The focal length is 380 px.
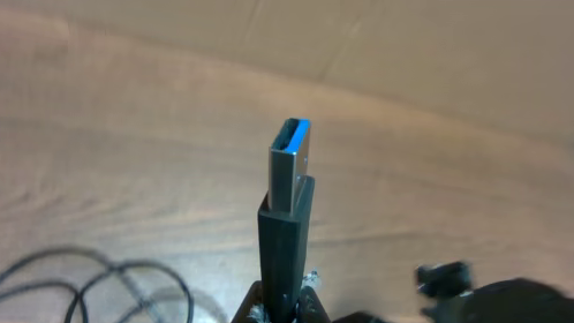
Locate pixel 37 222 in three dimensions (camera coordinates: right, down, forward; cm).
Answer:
(-24.6, 6.0, 36.8)

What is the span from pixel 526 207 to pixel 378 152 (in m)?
0.317

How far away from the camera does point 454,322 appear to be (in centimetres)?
28.4

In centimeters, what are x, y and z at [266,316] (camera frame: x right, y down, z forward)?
(-0.4, 3.1, 7.5)

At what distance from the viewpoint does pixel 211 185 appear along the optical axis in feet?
1.508

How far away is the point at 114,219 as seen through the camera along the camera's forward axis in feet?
1.301

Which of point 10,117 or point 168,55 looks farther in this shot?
point 168,55

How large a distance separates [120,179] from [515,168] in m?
0.702

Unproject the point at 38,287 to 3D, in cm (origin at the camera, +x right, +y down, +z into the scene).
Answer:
(-22.9, 11.6, 34.1)

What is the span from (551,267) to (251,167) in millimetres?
541

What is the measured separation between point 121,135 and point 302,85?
0.947ft

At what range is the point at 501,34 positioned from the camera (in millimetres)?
571

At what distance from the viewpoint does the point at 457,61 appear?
61.7cm

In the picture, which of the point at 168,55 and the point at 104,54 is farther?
the point at 168,55

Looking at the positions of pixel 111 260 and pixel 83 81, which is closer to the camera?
pixel 111 260

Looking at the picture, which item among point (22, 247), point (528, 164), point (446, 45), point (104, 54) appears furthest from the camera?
point (528, 164)

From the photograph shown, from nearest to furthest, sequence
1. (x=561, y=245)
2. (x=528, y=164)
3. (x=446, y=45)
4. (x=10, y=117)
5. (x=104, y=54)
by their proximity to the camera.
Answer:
1. (x=10, y=117)
2. (x=104, y=54)
3. (x=446, y=45)
4. (x=561, y=245)
5. (x=528, y=164)

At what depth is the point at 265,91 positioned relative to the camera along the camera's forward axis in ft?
1.877

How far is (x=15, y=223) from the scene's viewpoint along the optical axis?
360 millimetres

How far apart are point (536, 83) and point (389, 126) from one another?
0.968ft

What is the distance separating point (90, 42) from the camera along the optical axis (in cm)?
49.6

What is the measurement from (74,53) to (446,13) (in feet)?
1.661

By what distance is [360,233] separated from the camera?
19.98 inches
